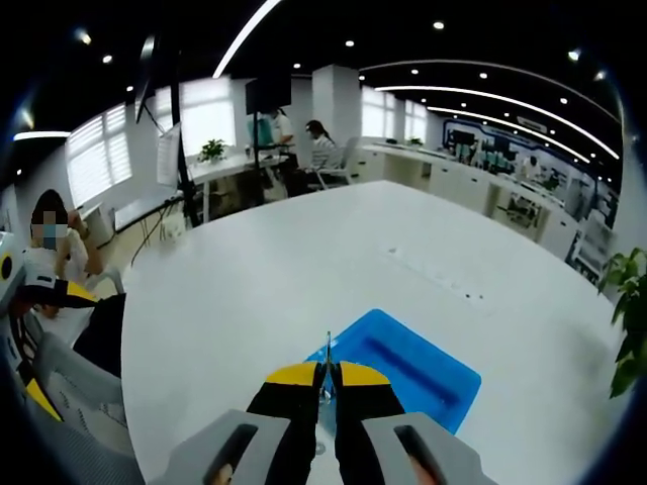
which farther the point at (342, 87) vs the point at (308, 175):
the point at (342, 87)
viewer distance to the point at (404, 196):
83.0 centimeters
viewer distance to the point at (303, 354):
26.4 centimeters
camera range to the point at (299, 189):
229.5 centimeters
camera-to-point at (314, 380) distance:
7.9 centimeters
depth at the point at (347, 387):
7.3 centimeters
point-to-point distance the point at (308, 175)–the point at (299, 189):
19.9 centimeters
